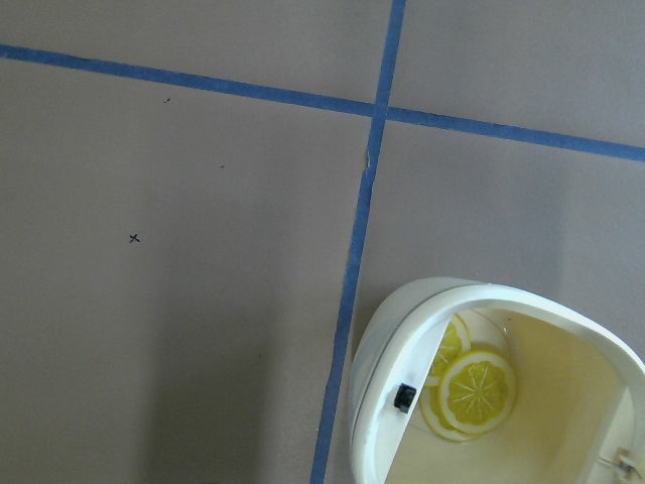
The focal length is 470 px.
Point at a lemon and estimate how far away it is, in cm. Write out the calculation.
Position in the image: (478, 383)
Opposite edges: (477, 351), (477, 433)
Size in the image = 433 - 351 = 82 px
Real size ≈ 6.0 cm
Depth = focal length × real size / size in the image = 470 × 6.0 / 82 = 34.4 cm
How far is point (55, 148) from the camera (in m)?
0.35
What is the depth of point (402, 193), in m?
0.35
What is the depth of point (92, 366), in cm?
35.2
